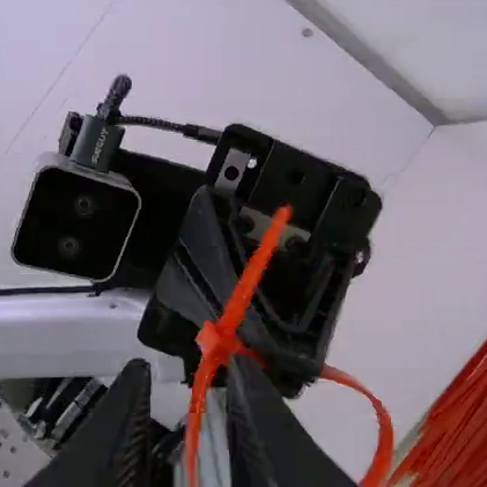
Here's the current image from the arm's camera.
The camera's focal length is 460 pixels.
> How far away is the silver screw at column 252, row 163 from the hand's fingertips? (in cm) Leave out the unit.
11.4
